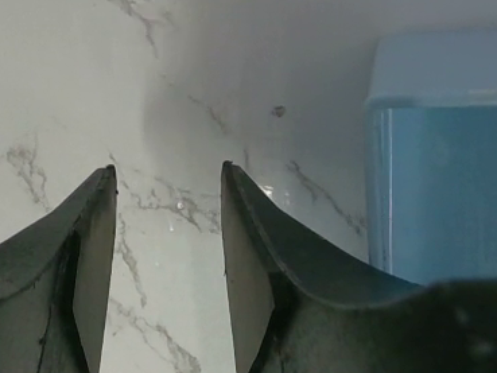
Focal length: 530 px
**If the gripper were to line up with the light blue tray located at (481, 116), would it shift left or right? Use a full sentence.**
To center on the light blue tray, the arm must translate right.

